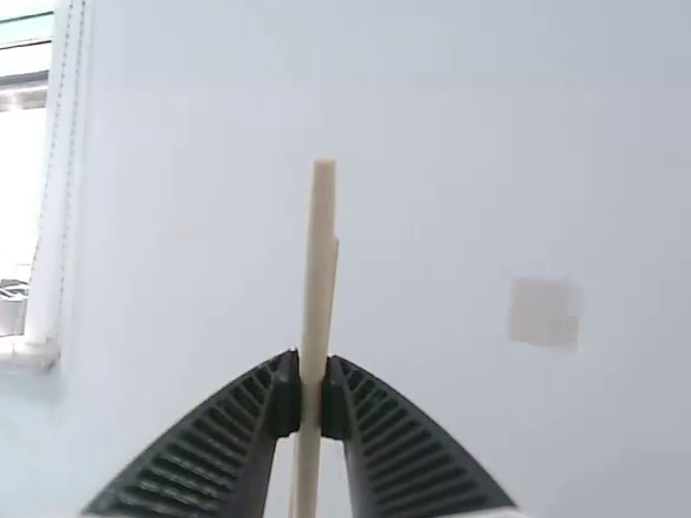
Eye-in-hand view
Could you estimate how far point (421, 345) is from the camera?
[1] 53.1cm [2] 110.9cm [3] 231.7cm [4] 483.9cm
1
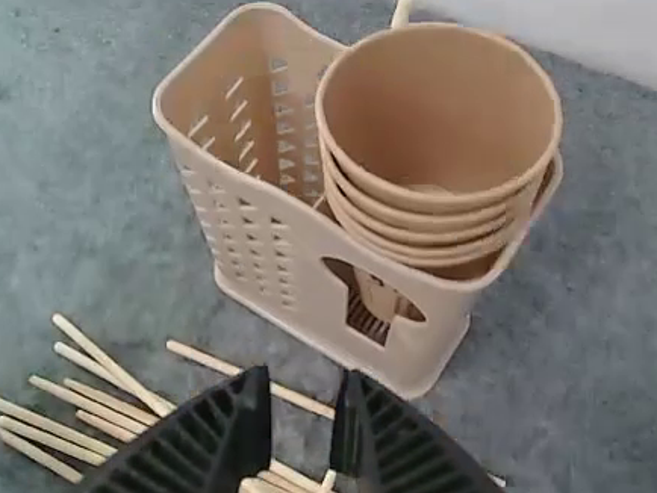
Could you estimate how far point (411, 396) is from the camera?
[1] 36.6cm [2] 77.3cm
1
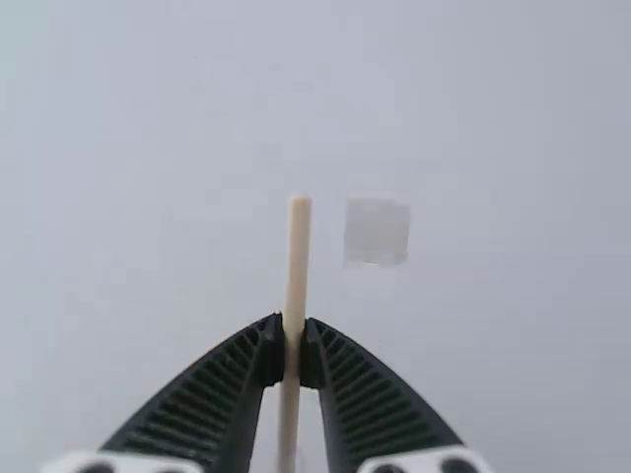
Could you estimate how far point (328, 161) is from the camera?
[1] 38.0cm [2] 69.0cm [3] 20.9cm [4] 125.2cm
1
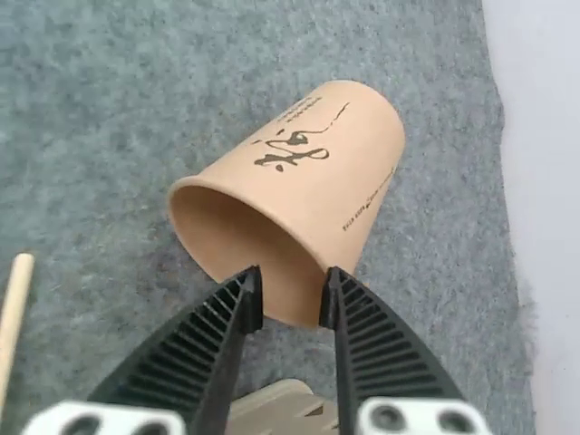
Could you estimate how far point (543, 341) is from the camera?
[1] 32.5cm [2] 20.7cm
1
